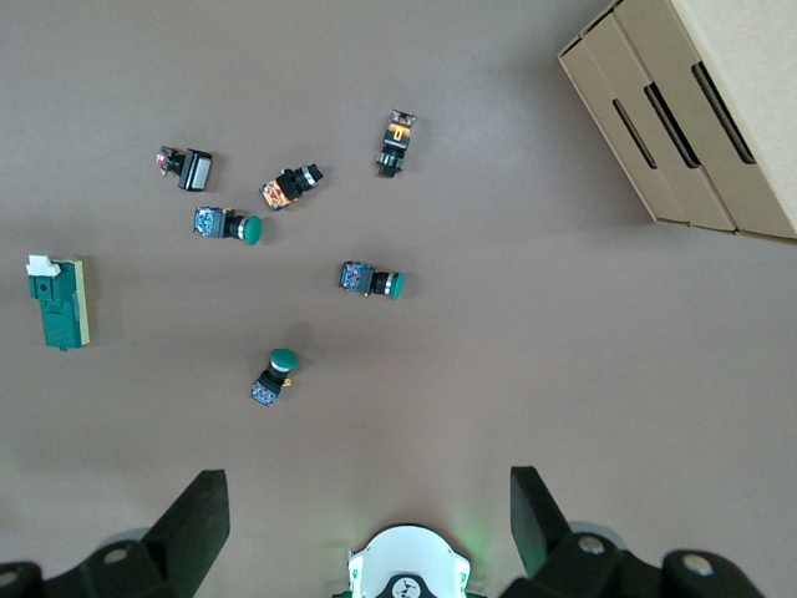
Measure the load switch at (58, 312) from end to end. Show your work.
Actual size ≈ 12.8 cm
Edges: (53, 259), (63, 350)
Size in the image = √((63 - 53)² + (350 - 259)²) = 92 px
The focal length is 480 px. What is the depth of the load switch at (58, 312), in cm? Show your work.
Distance from the camera = focal length · actual size / size in the image = 480 · 12.8 / 92 = 66.8 cm
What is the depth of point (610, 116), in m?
0.54
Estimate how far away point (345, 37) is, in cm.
57.8
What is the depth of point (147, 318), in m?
0.68
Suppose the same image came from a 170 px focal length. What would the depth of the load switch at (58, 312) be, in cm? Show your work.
Distance from the camera = focal length · actual size / size in the image = 170 · 12.8 / 92 = 23.7 cm
